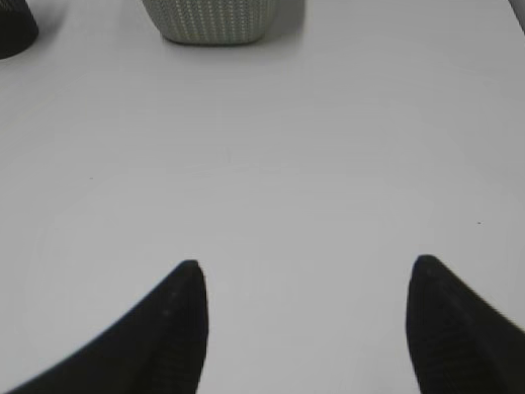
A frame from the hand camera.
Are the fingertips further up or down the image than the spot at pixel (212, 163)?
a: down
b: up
a
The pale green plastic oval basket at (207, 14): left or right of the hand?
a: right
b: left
b
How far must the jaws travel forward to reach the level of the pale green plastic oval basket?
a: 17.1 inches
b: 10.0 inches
a
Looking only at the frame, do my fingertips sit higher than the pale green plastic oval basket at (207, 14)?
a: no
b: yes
a
